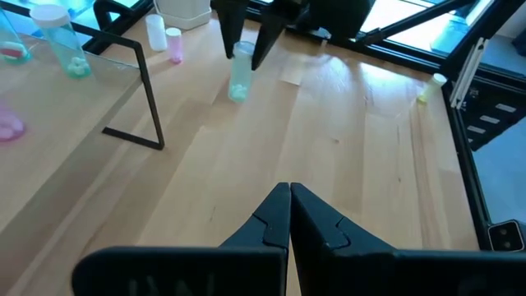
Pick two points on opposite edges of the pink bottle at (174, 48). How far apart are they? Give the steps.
Actual size ≈ 6.4 cm
Endpoints: (172, 28), (177, 63)
Size in the image = √((177 − 172)² + (63 − 28)²) = 35 px
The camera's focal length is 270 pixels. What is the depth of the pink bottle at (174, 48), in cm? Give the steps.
Depth = focal length × actual size ÷ size in the image = 270 × 6.4 ÷ 35 = 49.4 cm
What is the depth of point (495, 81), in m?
0.64
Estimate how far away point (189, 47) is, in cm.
56.5
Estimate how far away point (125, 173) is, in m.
0.38
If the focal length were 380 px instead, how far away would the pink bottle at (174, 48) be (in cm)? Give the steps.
Depth = focal length × actual size ÷ size in the image = 380 × 6.4 ÷ 35 = 69.5 cm
